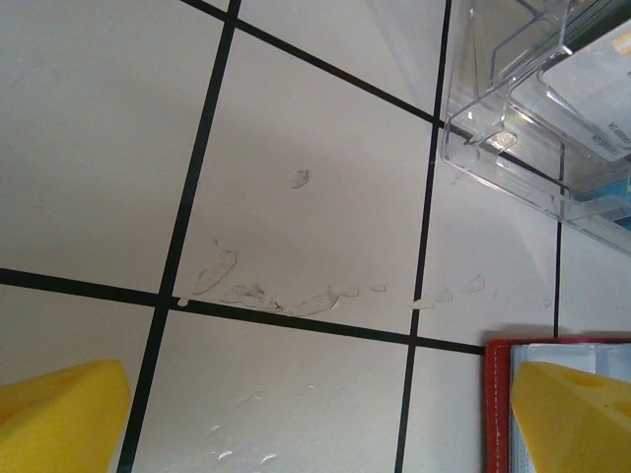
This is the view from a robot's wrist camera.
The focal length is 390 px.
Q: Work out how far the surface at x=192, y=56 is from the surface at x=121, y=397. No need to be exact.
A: 0.11 meters
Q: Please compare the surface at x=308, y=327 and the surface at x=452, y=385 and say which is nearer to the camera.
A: the surface at x=308, y=327
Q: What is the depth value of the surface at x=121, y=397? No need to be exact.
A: 0.09 meters
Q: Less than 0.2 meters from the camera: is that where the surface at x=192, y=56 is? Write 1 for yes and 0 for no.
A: 1
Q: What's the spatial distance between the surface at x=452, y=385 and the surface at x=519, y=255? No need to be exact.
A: 0.08 meters
